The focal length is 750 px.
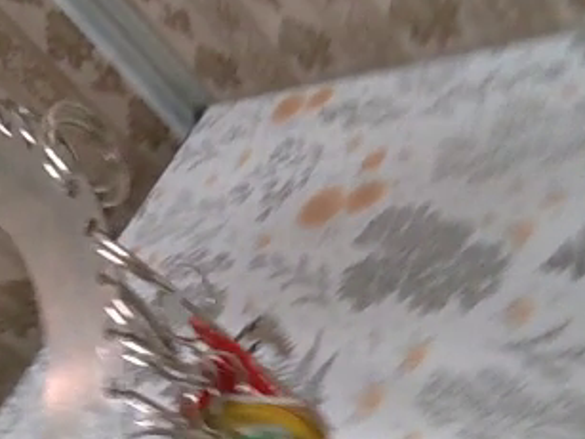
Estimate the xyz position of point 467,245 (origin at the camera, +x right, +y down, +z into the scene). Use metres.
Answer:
(0.107, 0.017, 0.483)

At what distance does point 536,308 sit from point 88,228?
1.058 ft

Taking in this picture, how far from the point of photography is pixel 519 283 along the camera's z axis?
439 mm

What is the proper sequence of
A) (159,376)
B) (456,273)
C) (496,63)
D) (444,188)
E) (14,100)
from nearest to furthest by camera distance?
(159,376), (456,273), (444,188), (496,63), (14,100)

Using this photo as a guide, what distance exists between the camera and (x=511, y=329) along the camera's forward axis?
42.0cm

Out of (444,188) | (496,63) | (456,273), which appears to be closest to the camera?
(456,273)

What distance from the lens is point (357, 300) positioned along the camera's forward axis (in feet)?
1.660

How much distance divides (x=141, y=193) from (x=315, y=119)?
0.968ft

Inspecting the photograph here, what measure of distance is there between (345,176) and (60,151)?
46.0 centimetres

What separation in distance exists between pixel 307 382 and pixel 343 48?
381mm

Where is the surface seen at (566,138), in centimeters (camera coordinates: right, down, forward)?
(16.8, -4.9, 49.7)

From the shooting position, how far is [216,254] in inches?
25.50

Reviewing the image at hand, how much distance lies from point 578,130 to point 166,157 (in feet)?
1.807

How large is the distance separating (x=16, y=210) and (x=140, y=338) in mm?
51

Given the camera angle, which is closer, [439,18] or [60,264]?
[60,264]

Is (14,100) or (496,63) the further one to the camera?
(14,100)

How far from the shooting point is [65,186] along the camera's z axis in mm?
158

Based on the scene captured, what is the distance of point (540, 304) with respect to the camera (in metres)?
0.421

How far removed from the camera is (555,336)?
1.318 ft

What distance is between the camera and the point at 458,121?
57.6 centimetres

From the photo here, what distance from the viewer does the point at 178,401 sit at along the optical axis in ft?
0.490

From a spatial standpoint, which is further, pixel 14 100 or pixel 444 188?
pixel 14 100

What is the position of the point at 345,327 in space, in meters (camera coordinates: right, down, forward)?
(0.034, 0.071, 0.494)
